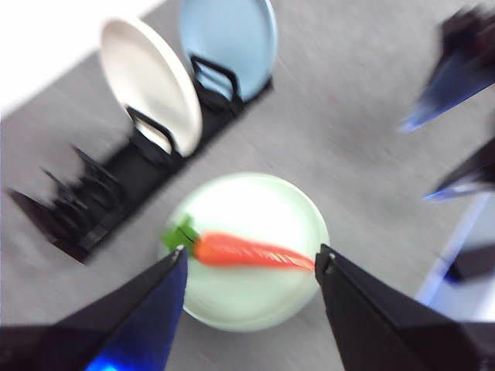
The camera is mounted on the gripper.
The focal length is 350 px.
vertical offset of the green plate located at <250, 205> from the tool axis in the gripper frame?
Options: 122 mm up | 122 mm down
122 mm down
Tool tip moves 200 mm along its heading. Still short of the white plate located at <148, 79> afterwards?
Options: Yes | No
Yes
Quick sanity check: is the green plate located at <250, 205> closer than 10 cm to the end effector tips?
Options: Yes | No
No
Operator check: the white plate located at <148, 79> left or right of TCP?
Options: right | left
left
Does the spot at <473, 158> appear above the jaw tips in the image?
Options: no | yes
yes
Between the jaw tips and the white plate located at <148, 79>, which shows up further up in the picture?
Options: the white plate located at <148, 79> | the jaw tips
the white plate located at <148, 79>
